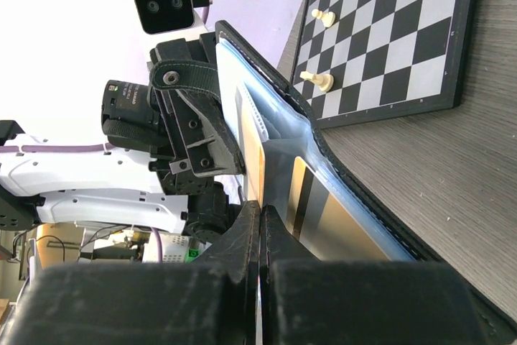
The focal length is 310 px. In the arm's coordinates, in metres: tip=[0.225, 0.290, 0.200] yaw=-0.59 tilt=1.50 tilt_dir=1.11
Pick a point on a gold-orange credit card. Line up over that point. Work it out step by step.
Gold-orange credit card: at (251, 154)
Where the gripper would land: (489, 258)
Offset right in the image ≈ 0.009 m, ignoring height (the point only appears left of the landing spot because of the viewpoint)
Offset up in the image ≈ 0.022 m
Image right, in the arm's axes = (cos(yaw), sin(yaw)) = (cos(-0.59), sin(-0.59)) = (0.831, -0.556)
Image up, in the arm's axes = (-sin(yaw), cos(yaw)) = (0.556, 0.831)
Move = offset right × image right + offset up × image up = 0.009 × (0.831, -0.556) + 0.022 × (0.556, 0.831) = (0.020, 0.013) m
Target = tip + move = (0.225, 0.290) + (0.020, 0.013) = (0.245, 0.303) m
Length of the move = √(0.020² + 0.013²) = 0.024 m
Lined up before moving (within 0.02 m)? 0.024 ≥ 0.02, so no
